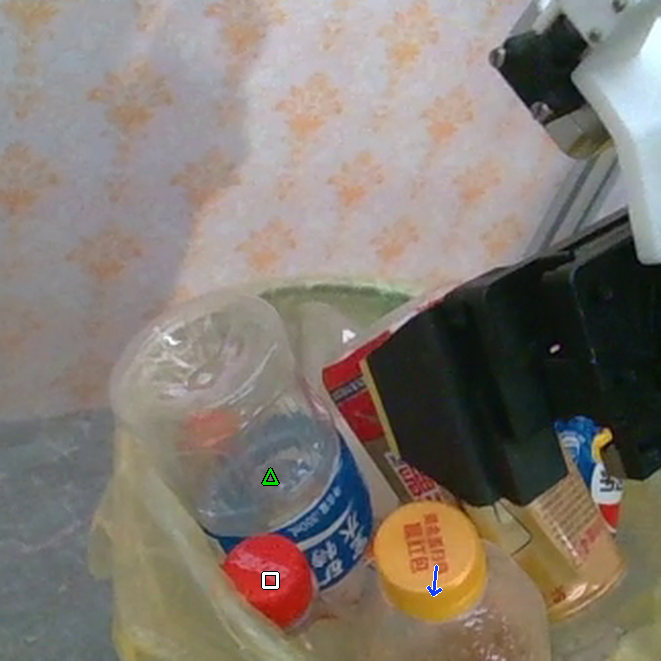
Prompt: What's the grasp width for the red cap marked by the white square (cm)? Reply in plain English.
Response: 3.2 centimetres or so.

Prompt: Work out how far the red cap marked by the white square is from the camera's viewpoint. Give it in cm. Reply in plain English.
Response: Close to 26.7 centimetres.

